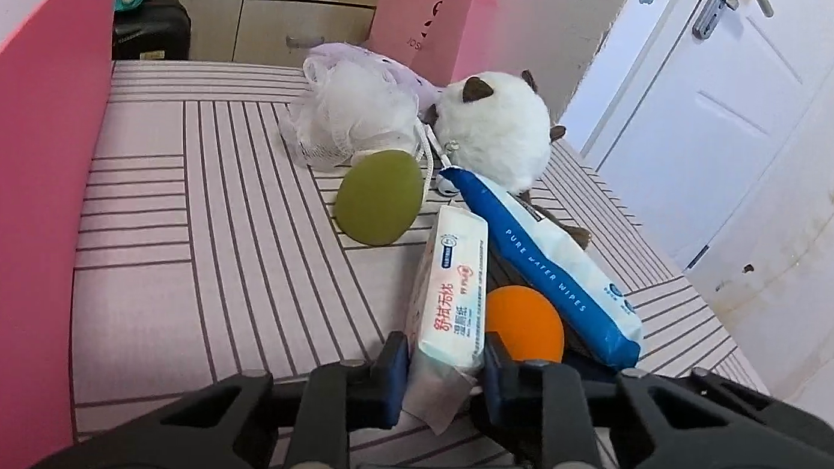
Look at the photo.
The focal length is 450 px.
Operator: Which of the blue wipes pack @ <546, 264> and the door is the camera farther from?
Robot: the door
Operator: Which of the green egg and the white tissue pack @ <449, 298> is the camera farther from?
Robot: the green egg
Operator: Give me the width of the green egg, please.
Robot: approx. 3.9 cm
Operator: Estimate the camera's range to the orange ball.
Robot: approx. 16.6 cm
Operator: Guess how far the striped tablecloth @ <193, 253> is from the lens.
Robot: approx. 17.2 cm
